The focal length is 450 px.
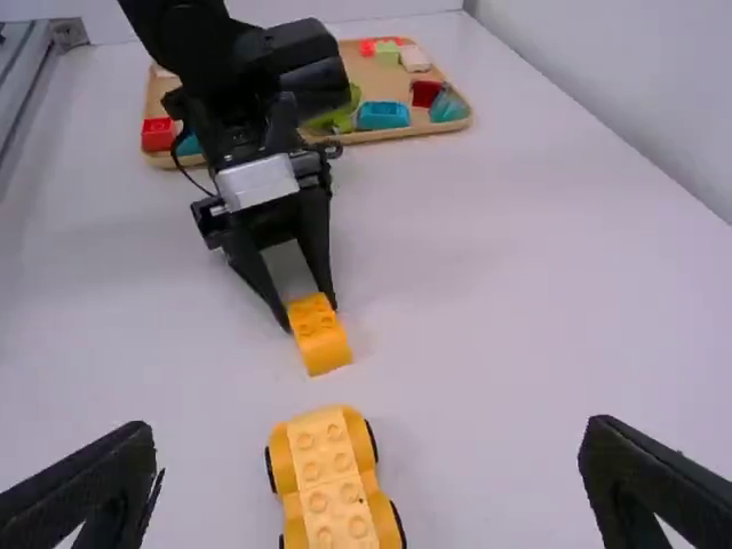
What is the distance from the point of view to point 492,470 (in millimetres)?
268

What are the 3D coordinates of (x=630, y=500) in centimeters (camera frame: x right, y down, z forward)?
(4.7, 4.0, 7.9)

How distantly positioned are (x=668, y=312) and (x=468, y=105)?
1.041 ft

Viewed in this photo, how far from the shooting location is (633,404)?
29.8cm

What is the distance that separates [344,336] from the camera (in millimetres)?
307

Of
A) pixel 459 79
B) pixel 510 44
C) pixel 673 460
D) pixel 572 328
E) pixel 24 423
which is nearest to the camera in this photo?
pixel 673 460

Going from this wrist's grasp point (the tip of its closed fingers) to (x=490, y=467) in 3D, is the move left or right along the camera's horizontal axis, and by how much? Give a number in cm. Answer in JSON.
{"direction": "right", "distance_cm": 7.3}

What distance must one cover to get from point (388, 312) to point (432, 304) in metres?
0.036

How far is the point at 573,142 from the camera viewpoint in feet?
1.687

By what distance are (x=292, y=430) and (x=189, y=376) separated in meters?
0.105

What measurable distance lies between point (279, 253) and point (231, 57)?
0.154 meters

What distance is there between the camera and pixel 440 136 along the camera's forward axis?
516 millimetres

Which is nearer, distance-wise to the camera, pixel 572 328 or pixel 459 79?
pixel 572 328

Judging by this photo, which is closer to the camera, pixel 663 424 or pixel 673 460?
pixel 673 460

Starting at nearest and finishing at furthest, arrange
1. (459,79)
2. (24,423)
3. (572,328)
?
(24,423) < (572,328) < (459,79)

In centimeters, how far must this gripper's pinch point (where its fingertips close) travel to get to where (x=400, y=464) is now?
19.2

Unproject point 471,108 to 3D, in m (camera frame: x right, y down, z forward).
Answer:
(0.123, -0.203, 0.528)

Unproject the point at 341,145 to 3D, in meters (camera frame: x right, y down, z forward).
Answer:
(-0.028, -0.143, 0.480)

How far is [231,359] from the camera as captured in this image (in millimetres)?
316

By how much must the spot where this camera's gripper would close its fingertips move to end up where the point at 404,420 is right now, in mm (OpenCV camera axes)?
(23, 55, 193)

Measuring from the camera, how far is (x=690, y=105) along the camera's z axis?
1.516 feet

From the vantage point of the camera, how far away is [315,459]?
0.761 feet

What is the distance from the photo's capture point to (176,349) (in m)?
0.322

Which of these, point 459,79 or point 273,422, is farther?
point 459,79

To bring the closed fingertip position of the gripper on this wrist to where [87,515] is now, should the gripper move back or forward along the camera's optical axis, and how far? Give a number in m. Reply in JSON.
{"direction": "back", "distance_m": 0.022}

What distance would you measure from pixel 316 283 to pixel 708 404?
284mm

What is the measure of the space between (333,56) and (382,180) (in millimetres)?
143
